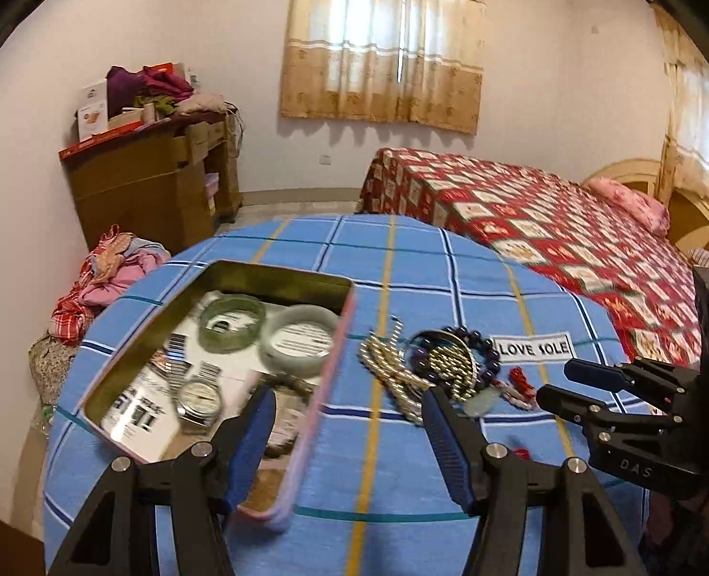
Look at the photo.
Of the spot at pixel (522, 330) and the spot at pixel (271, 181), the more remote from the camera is the spot at pixel (271, 181).
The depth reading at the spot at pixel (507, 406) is 203 millimeters.
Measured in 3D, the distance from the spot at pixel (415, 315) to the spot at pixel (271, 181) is 2167 millimeters.
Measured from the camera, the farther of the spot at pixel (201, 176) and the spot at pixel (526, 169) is the spot at pixel (526, 169).
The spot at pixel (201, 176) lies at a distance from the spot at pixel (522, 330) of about 1363 millimeters.
